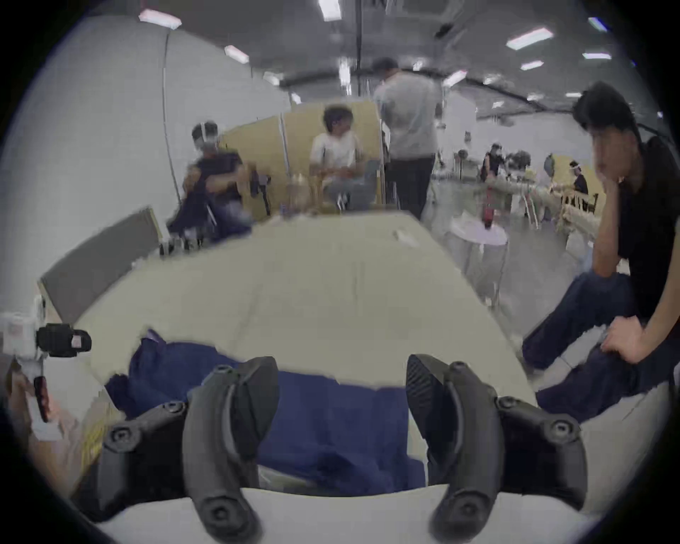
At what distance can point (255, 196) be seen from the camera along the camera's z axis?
1.91 metres

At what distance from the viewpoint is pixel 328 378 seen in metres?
0.31

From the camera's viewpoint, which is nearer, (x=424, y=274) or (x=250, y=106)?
(x=424, y=274)

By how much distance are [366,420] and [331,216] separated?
1.07m

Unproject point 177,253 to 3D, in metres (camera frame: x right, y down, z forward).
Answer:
(-1.060, -0.121, 1.039)

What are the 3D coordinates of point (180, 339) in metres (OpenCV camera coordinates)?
(-0.418, 0.176, 0.401)

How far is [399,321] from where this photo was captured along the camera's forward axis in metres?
0.41

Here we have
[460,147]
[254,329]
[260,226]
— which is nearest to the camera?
[254,329]

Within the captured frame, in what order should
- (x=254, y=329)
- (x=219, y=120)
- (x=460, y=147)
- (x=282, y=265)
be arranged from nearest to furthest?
1. (x=254, y=329)
2. (x=282, y=265)
3. (x=219, y=120)
4. (x=460, y=147)

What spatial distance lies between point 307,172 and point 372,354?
2.06 m

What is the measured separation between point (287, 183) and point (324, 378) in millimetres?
2103

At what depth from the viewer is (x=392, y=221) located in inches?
39.01

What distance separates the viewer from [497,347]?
30.2 centimetres

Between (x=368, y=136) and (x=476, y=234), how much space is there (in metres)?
1.47

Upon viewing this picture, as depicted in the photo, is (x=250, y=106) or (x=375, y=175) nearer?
(x=375, y=175)

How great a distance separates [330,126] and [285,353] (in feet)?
5.79

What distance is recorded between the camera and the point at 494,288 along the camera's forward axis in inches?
36.96

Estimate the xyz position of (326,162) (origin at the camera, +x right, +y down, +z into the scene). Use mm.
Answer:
(-113, -909, 1514)

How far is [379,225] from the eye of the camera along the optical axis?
94.4cm

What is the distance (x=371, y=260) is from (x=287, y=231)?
0.55m

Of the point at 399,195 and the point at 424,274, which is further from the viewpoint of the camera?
the point at 399,195

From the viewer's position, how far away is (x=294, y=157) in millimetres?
1877

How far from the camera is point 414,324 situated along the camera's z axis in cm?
39.7
